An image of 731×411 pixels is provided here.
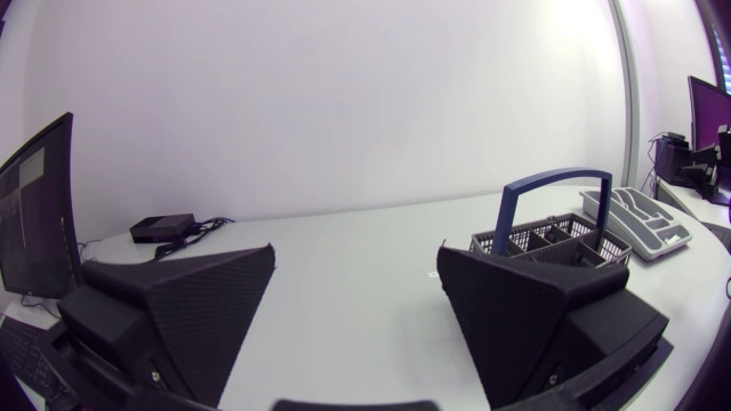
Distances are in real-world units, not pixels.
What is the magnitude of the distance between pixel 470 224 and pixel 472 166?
26.5cm

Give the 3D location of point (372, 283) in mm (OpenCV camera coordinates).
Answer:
(33, 174, 440)

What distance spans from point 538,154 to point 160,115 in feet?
4.534

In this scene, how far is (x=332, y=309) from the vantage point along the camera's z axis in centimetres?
38.1

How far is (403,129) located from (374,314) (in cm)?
55.2

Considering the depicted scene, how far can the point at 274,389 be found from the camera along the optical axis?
0.756ft

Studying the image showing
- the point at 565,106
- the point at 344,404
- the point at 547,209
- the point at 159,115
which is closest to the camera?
the point at 344,404

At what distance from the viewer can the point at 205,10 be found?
603mm

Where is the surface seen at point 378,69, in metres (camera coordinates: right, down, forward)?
(0.070, -0.345, 0.706)

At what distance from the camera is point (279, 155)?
0.757 m

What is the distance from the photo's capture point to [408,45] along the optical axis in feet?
2.260

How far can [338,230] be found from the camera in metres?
0.676

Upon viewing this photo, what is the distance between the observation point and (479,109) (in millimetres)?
750

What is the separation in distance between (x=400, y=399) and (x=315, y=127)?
0.689 m

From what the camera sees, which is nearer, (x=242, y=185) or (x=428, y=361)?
(x=428, y=361)

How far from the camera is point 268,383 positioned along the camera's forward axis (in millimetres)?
240

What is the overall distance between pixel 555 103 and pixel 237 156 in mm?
1178

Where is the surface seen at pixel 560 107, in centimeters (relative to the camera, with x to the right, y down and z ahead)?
(81.6, -31.2, 75.5)

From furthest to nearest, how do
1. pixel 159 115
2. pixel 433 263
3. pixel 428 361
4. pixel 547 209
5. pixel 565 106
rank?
pixel 565 106
pixel 159 115
pixel 547 209
pixel 433 263
pixel 428 361

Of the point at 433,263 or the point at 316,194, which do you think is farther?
the point at 316,194

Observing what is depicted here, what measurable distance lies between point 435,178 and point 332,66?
1.540ft

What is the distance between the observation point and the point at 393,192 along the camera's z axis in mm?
807
